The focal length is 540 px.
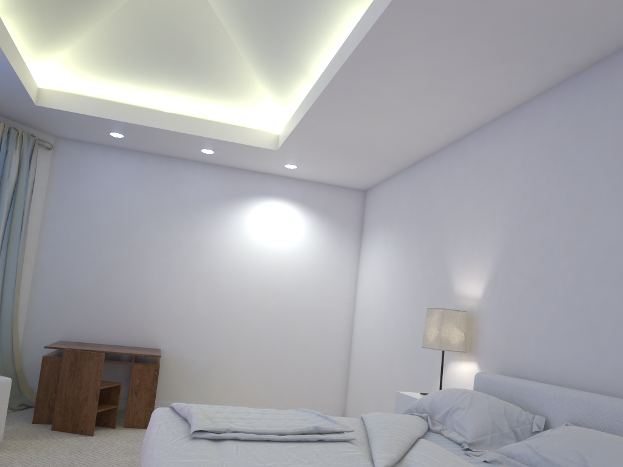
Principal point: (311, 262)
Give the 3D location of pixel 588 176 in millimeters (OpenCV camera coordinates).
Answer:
(1426, -445, 2771)

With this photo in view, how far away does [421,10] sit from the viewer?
99.2 inches

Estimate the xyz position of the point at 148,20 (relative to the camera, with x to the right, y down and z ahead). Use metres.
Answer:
(-1.23, -1.83, 4.07)

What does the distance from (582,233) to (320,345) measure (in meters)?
3.35

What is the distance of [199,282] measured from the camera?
538 cm

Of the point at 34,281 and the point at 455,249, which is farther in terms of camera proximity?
the point at 34,281

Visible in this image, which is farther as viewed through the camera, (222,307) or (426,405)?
(222,307)

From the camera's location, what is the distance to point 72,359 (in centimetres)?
410

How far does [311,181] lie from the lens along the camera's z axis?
5.78 m

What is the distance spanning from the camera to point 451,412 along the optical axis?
2.80 metres

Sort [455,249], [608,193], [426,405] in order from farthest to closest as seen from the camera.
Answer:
[455,249], [426,405], [608,193]

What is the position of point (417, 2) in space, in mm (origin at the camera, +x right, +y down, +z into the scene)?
(482, -1190, 2462)

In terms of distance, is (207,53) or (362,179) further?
(362,179)

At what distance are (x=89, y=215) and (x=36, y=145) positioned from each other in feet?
2.52

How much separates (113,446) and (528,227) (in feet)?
10.2

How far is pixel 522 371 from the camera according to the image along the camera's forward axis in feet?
10.1

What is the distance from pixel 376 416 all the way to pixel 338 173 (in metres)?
3.12

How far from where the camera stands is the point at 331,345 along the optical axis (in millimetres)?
5706

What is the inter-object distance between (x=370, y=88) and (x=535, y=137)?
3.43 feet

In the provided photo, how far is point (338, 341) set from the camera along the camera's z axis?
573 cm

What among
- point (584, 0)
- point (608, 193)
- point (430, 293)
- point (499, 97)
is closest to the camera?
point (584, 0)

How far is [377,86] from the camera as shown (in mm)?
3362

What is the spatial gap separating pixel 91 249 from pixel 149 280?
615 millimetres
